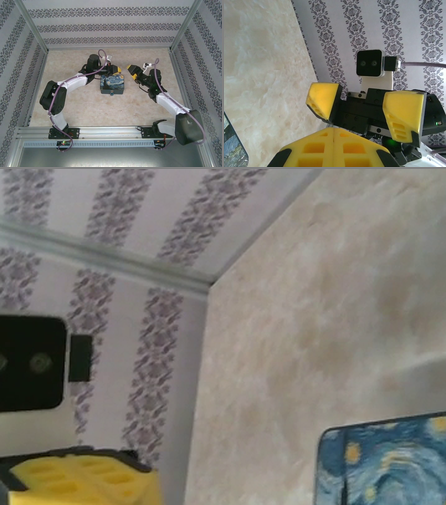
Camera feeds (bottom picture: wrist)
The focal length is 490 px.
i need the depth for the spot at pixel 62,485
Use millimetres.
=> 155 millimetres
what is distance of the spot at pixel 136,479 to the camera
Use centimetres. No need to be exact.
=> 16 centimetres
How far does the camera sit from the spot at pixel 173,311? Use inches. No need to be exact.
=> 36 inches
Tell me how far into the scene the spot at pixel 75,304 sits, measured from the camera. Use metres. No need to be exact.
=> 0.86 metres
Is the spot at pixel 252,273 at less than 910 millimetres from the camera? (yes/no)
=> yes
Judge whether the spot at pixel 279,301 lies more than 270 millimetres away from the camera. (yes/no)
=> yes
